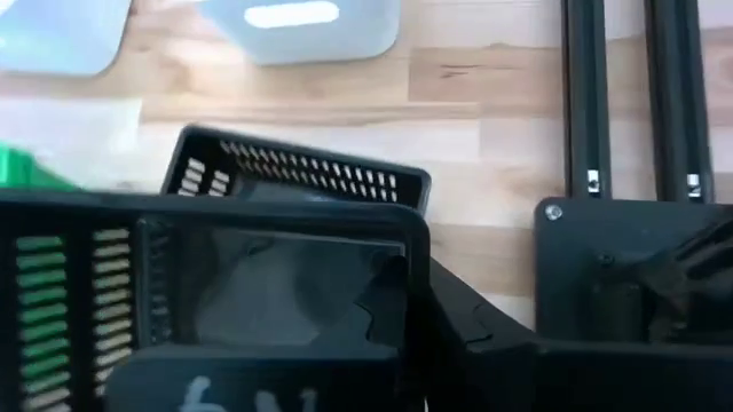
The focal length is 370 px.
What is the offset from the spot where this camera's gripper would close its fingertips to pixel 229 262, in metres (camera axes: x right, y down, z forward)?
(-0.070, 0.005, 0.052)

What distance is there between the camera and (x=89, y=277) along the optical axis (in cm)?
15.6

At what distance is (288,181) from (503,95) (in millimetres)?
171

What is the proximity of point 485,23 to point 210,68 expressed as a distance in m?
0.23

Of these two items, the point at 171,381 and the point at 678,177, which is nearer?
the point at 171,381

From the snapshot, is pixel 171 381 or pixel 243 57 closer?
pixel 171 381

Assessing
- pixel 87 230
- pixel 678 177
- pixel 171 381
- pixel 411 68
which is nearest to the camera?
pixel 171 381

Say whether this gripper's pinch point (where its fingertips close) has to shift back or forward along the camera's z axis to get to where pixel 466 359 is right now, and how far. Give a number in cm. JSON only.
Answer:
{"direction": "back", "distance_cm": 5.2}

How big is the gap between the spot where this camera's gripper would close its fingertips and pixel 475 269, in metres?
0.16

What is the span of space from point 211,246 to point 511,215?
0.19 m

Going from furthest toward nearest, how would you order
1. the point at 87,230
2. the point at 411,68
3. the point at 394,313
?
1. the point at 411,68
2. the point at 87,230
3. the point at 394,313

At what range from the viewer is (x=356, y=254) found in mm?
141

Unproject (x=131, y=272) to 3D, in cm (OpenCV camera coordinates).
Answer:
(-10.7, 3.0, 16.7)

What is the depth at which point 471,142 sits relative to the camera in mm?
270

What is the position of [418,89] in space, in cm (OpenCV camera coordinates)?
(3.9, -9.0, 28.4)

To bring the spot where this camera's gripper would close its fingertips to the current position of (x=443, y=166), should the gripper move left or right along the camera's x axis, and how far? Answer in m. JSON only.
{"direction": "right", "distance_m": 0.045}

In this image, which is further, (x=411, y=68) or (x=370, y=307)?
(x=411, y=68)

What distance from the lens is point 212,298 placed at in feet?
0.54

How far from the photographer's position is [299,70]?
0.983 ft

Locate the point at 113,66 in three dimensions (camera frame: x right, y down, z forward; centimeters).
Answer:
(-22.2, -12.3, 32.1)

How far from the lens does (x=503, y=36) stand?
0.29 metres

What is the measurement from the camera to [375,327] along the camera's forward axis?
0.06 metres

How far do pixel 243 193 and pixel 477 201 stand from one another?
174 millimetres

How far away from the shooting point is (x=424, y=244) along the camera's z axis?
8.6cm

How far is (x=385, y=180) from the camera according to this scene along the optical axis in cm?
22.4

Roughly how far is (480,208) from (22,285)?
9.62 inches

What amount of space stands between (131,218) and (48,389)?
2.94 inches
